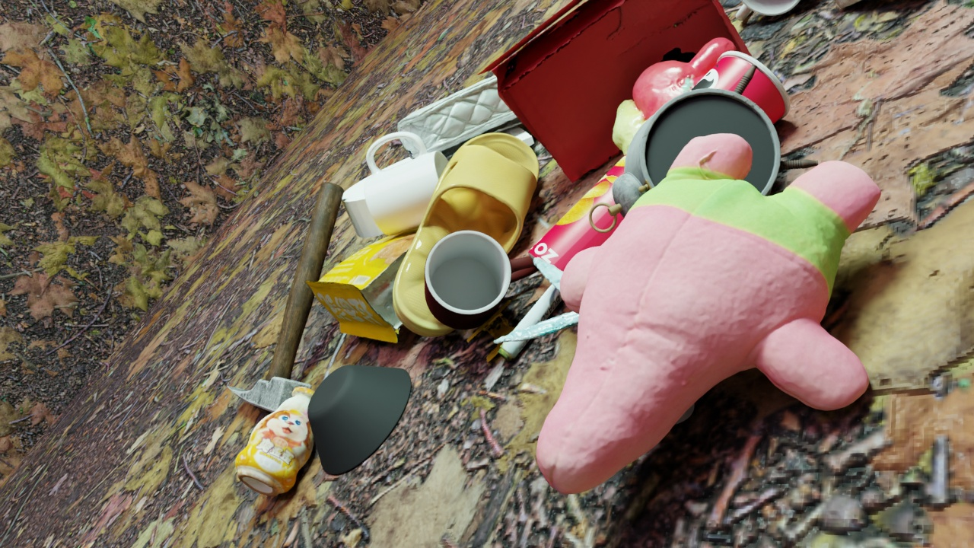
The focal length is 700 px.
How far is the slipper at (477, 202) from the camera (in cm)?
71.5
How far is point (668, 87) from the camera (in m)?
0.603
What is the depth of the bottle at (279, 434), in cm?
71.7
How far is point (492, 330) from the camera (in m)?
0.592
